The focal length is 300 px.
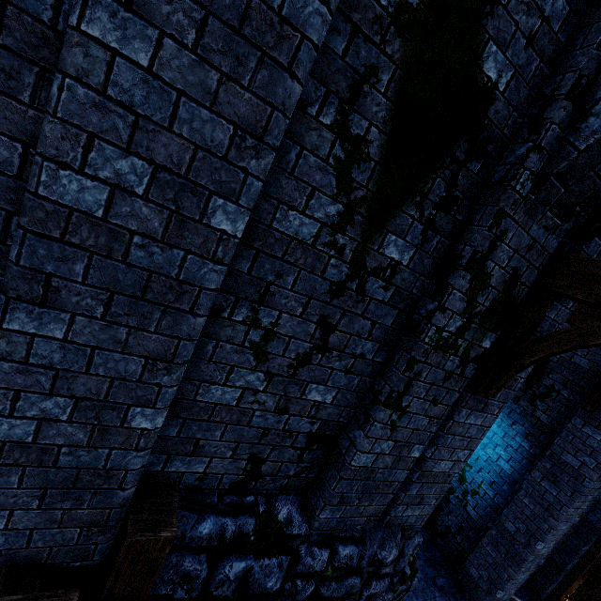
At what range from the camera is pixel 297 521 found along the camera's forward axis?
3.25m

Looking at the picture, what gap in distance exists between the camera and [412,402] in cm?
305

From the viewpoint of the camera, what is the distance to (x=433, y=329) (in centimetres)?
276

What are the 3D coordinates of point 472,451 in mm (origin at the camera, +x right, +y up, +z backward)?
(2208, -1931, -3850)

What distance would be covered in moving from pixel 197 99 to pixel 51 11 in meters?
0.77

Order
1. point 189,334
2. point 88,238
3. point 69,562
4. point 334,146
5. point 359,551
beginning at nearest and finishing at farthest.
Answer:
point 88,238
point 189,334
point 334,146
point 69,562
point 359,551

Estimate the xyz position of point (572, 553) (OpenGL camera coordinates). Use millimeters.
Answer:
(7096, -6606, -7844)

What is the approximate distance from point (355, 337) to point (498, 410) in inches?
91.3

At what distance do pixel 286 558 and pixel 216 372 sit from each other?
2220 mm

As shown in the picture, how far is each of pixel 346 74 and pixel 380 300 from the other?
1.75 metres

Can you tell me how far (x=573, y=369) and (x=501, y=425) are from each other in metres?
2.16

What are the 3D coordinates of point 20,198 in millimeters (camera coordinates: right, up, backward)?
(-1537, 559, -1647)

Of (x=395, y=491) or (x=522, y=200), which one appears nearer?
(x=522, y=200)

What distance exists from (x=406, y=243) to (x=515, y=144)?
1244 millimetres

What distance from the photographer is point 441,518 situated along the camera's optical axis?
27.5 feet

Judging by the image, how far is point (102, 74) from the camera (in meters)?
1.37

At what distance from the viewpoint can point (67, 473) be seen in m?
2.03

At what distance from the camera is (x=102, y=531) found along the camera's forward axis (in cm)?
231

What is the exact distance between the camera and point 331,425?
10.5 ft

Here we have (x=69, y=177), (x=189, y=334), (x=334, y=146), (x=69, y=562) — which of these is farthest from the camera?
(x=69, y=562)

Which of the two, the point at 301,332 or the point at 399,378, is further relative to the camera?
the point at 399,378

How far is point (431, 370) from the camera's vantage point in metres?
2.96

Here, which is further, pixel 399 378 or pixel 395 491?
pixel 395 491
